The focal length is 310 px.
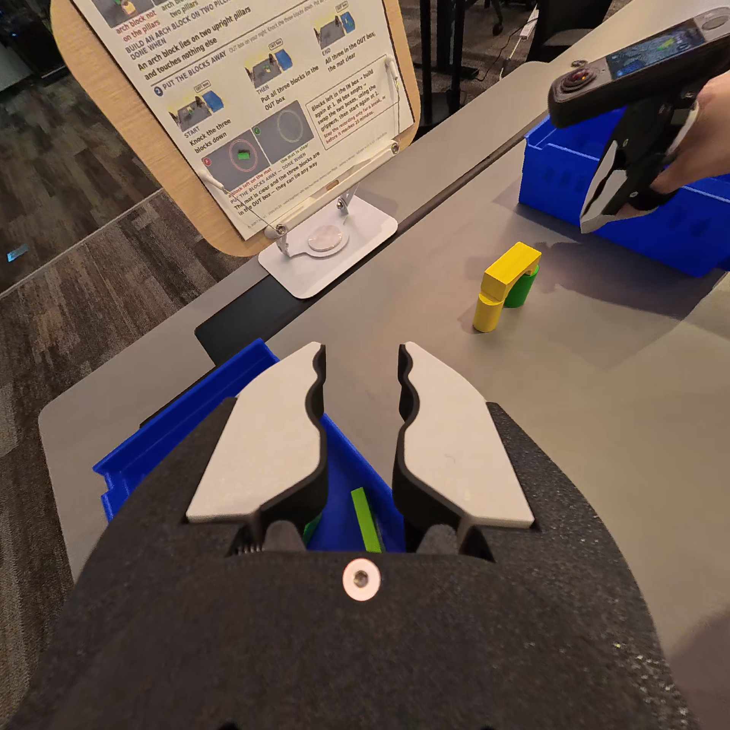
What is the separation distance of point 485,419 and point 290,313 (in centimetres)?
44.4

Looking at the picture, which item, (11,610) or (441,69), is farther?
(441,69)

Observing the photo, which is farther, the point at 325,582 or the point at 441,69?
the point at 441,69

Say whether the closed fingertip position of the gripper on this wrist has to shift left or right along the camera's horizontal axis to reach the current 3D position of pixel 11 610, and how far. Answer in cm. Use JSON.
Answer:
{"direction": "left", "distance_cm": 124.3}

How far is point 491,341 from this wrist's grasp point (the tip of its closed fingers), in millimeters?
311

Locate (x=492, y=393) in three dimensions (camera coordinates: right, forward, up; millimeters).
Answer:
(155, 374, -35)

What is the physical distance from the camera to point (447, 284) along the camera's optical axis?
460 millimetres

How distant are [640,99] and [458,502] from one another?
367 millimetres

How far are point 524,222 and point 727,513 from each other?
0.426 metres

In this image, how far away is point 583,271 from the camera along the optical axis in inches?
16.80

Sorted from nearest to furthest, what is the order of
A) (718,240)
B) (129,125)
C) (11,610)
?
(129,125), (718,240), (11,610)

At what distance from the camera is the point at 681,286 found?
0.390 meters

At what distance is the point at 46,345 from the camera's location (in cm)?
170.5

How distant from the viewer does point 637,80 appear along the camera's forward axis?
23.7 cm

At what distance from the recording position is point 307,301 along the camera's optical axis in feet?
1.633

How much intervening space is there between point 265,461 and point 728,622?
41.4 centimetres

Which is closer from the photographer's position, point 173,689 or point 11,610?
point 173,689

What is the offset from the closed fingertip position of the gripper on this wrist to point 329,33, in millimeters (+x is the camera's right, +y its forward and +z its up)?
(-37, 185, 349)

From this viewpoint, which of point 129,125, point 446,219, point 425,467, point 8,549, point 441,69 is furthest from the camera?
point 441,69

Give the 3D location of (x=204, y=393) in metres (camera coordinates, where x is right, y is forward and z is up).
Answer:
(-0.179, 0.342, -0.032)

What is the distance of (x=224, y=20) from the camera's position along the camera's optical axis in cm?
28.3

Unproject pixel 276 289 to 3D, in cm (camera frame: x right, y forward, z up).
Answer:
(-15.2, 52.4, 13.0)

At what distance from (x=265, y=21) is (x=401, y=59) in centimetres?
17.0

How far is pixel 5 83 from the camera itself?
417.3 centimetres

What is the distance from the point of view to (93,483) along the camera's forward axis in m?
0.419

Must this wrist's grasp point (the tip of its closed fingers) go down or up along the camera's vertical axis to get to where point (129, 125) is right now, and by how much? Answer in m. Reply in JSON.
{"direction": "up", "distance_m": 0.213}

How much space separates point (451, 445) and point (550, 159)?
509mm
